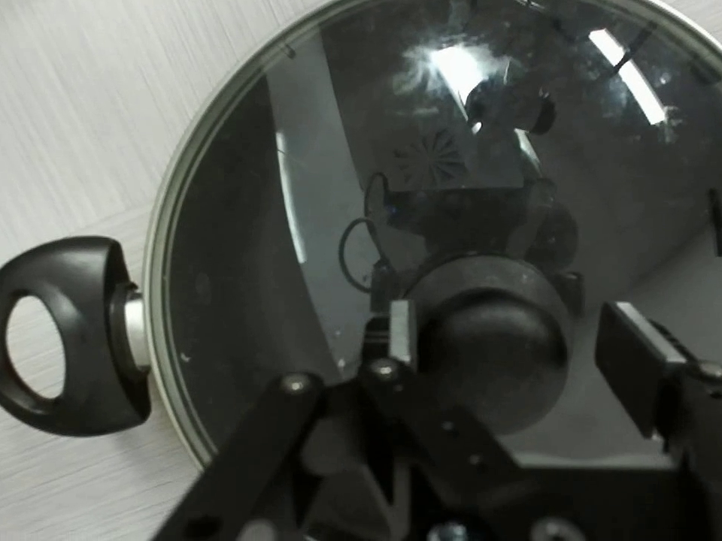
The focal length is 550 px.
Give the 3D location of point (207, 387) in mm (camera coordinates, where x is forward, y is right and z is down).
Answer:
(234, -63, 48)

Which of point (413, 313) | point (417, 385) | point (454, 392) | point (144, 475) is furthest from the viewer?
point (144, 475)

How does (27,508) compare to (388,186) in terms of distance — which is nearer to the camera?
(388,186)

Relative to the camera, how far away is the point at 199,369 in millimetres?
234

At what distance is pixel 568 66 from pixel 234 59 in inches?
7.66

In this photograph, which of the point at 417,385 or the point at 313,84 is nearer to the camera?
the point at 417,385

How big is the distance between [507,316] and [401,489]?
0.082 m

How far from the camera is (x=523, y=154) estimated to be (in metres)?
0.199

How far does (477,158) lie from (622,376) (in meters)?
0.093

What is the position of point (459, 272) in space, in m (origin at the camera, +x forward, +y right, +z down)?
(0.188, 0.034, 0.001)

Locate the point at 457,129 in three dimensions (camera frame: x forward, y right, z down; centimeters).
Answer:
(20.1, 3.6, -5.2)

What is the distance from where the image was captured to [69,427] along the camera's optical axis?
243 millimetres

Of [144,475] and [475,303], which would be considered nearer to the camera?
[475,303]

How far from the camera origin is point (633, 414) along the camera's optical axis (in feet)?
0.461

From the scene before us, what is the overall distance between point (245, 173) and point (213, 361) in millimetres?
79

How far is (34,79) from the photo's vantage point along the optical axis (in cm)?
32.7

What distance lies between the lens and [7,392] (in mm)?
232

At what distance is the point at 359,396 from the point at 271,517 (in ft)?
0.124

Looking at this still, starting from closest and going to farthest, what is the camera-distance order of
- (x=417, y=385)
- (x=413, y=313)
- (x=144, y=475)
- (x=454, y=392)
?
(x=417, y=385) → (x=413, y=313) → (x=454, y=392) → (x=144, y=475)

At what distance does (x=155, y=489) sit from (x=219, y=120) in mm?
268

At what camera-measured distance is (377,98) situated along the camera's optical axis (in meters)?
0.205

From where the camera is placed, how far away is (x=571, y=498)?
8.6 cm

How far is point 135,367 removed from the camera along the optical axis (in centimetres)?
24.5
